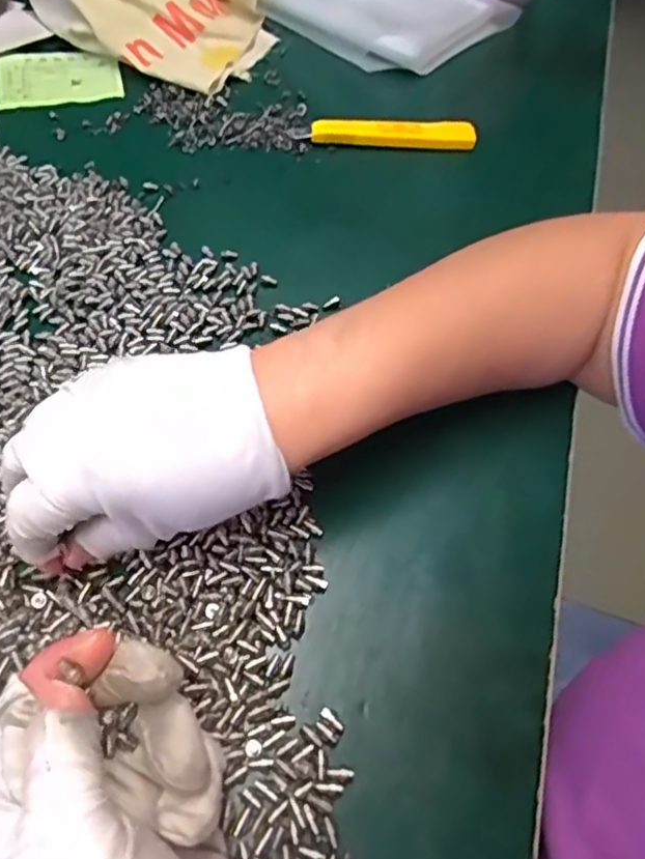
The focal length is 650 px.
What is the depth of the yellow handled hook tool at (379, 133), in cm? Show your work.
Edge pixels: (308, 129), (477, 138)
True size parallel to the image plane ≈ 11.7 cm
Size in pixels = √((477 − 308)² + (138 − 129)²) = 169 px
Depth = focal length × true size / size in pixels = 650 × 11.7 / 169 = 45.0 cm
